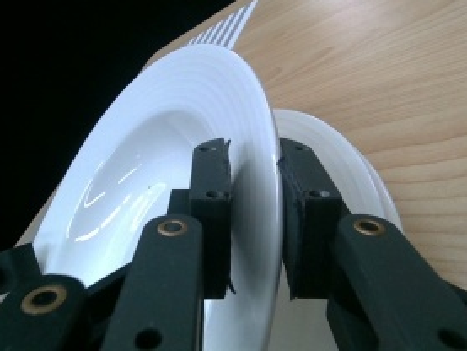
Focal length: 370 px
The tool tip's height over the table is 0.08 metres.
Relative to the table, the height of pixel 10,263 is 0.08 metres.
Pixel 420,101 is 0.00 metres above the table.
